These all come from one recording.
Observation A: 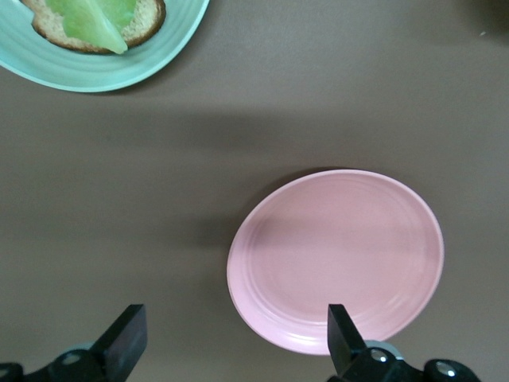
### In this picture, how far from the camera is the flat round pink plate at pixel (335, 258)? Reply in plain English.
Roughly 30.5 cm.

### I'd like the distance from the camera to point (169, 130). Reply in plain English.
25.8 cm from the camera.

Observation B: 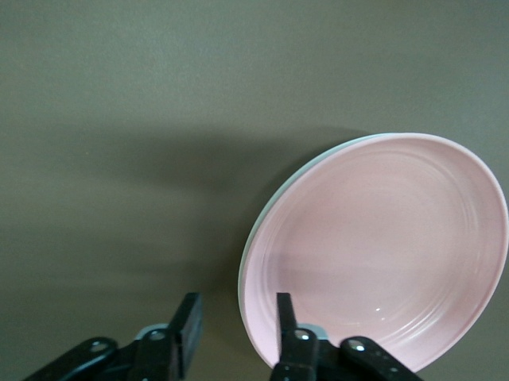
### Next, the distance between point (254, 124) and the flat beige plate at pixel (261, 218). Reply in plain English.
The distance is about 6.0 cm.

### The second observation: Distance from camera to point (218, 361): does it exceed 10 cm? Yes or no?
Yes.

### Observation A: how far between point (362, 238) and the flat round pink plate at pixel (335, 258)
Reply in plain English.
The distance is about 3.3 cm.

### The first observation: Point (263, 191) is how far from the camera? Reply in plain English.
The camera is 27.9 cm from point (263, 191).

